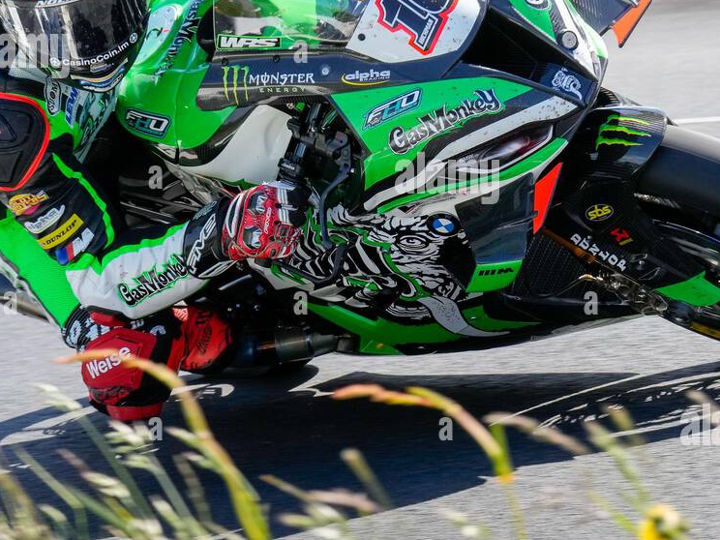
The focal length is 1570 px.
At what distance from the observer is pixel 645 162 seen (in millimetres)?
3830

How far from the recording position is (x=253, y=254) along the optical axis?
12.5ft

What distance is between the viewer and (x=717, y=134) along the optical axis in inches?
271

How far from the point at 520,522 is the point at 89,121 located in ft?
6.07

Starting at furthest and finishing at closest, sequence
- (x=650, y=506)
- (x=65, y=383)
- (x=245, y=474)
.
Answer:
(x=65, y=383) → (x=245, y=474) → (x=650, y=506)

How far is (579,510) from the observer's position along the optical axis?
3.74 metres

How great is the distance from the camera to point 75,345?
432 cm

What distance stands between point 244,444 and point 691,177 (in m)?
1.54

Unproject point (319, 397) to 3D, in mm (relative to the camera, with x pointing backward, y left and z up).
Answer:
(-4840, 122, -389)

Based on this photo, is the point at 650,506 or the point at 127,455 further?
the point at 127,455

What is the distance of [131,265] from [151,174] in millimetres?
317

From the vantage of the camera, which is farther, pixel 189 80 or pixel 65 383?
pixel 65 383

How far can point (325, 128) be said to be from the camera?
3.88m

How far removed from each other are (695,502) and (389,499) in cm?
78

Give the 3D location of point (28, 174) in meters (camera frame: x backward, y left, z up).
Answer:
(-4.00, 0.83, 0.24)

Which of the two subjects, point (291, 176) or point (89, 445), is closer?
point (291, 176)

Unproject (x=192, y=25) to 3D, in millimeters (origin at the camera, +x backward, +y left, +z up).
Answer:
(-4060, 432, 629)

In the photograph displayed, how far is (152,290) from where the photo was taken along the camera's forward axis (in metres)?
4.15

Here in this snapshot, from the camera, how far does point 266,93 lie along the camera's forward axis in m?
3.79

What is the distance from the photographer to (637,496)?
3762 mm

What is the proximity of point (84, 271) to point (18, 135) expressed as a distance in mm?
435

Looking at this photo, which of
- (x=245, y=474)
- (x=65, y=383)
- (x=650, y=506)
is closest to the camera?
(x=650, y=506)

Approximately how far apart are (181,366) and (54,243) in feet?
1.72
